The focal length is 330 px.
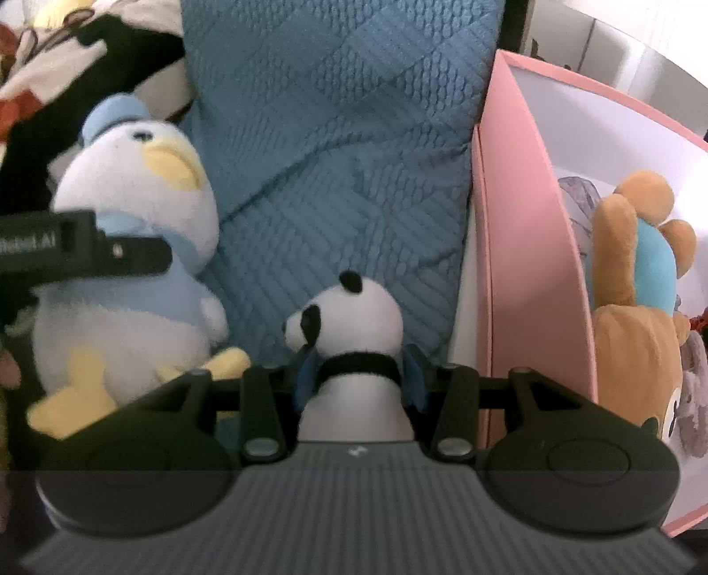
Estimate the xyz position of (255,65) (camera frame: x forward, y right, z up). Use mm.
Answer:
(301, -113, 235)

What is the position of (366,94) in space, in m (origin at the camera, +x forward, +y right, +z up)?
(0.301, 0.008, 0.186)

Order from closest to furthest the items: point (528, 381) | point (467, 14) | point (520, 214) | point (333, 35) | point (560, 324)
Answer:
point (528, 381)
point (560, 324)
point (520, 214)
point (467, 14)
point (333, 35)

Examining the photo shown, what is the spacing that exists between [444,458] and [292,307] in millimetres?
183

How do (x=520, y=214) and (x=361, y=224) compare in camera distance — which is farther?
(x=361, y=224)

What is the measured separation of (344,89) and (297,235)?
0.17m

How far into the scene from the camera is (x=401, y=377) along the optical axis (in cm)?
11.9

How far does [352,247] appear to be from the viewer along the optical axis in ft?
0.81

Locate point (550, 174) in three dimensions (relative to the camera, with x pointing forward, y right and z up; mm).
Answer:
(125, 86, 46)

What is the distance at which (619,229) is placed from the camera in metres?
0.13

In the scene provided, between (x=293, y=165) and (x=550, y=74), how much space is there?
0.26 meters

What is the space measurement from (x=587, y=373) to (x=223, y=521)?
101mm

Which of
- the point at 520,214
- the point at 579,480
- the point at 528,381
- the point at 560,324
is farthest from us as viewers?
the point at 520,214

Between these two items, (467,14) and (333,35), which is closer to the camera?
(467,14)

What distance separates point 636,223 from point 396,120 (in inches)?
9.53

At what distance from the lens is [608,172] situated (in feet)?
0.92

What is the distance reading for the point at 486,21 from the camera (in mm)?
201

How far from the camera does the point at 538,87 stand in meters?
0.23

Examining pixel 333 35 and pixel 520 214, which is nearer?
pixel 520 214

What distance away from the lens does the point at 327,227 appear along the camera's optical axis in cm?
25.9

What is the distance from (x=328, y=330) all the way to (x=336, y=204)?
17.2cm

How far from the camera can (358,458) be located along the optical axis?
0.06m

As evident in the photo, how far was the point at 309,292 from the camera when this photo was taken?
23.1 centimetres
